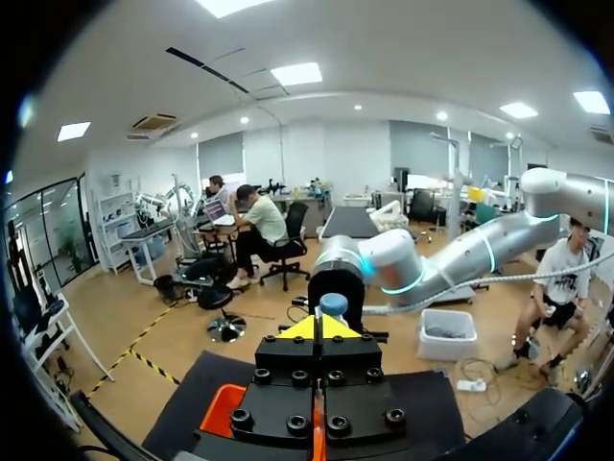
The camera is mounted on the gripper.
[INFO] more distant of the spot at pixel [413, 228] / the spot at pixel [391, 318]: the spot at pixel [413, 228]
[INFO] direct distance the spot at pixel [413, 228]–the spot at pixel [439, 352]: 3.47m
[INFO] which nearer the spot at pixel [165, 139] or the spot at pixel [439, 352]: the spot at pixel [439, 352]
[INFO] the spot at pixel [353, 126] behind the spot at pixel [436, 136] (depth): 2.78m
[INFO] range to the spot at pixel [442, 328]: 1.27m
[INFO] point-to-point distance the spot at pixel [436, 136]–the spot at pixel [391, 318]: 1.74m
